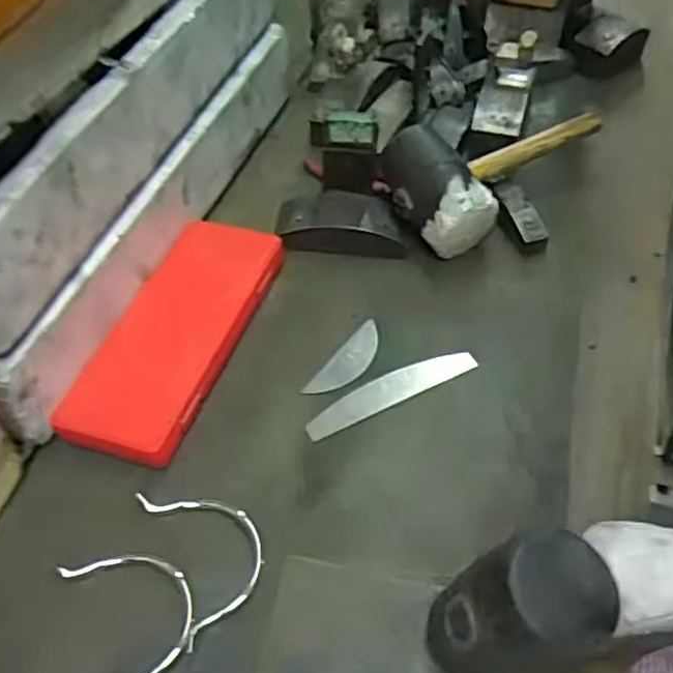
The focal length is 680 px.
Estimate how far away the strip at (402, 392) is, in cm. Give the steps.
Opposite edges: (306, 432), (470, 354)
True size ~ 15.2 cm
Apparent size = sqrt((470 - 306)**2 + (432 - 354)**2) = 182 px
Distance from the camera = focal length * true size / apparent size = 680 * 15.2 / 182 = 56.8 cm
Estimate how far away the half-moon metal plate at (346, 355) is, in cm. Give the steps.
Opposite edges: (373, 320), (304, 395)
True size ~ 8.8 cm
Apparent size = sqrt((373 - 304)**2 + (395 - 320)**2) = 102 px
Distance from the camera = focal length * true size / apparent size = 680 * 8.8 / 102 = 58.7 cm
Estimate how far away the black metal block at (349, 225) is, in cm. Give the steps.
Opposite edges: (276, 220), (401, 231)
True size ~ 12.3 cm
Apparent size = sqrt((401 - 276)**2 + (231 - 220)**2) = 125 px
Distance from the camera = focal length * true size / apparent size = 680 * 12.3 / 125 = 66.9 cm
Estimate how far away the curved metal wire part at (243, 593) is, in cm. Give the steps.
Opposite edges: (138, 492), (192, 652)
True size ~ 12.0 cm
Apparent size = sqrt((192 - 138)**2 + (652 - 492)**2) = 169 px
Distance from the camera = focal length * true size / apparent size = 680 * 12.0 / 169 = 48.3 cm
